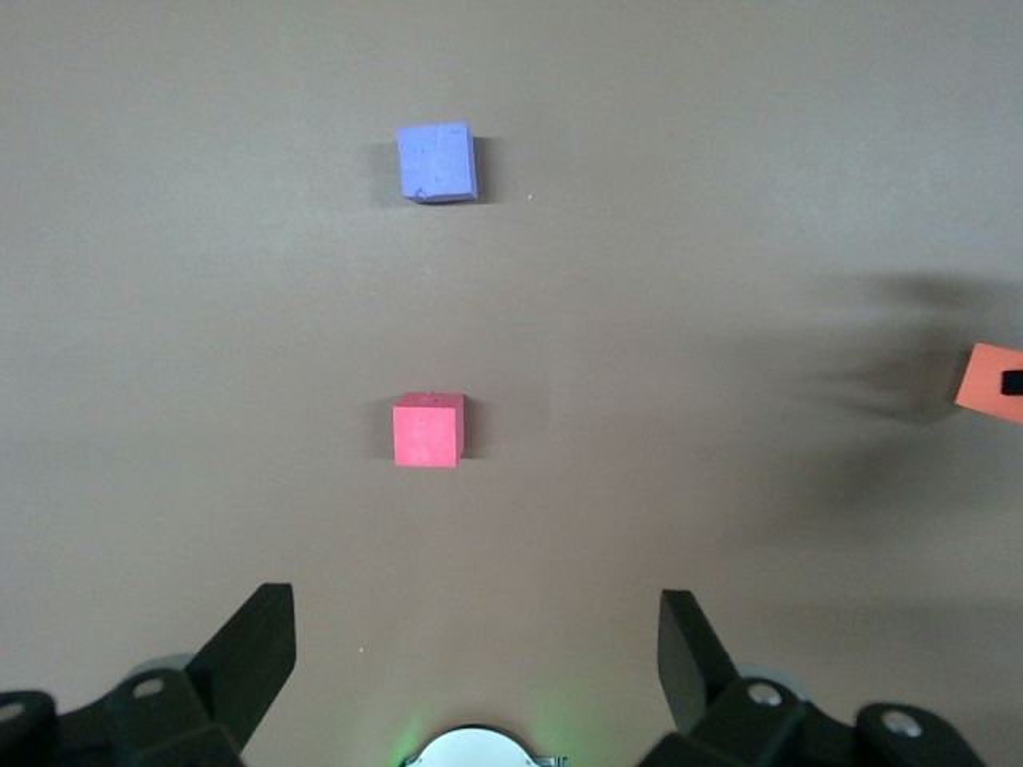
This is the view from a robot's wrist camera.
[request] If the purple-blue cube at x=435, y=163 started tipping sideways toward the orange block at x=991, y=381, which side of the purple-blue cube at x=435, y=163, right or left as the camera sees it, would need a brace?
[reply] Right.
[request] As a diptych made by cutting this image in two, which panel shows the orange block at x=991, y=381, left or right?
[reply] Right.
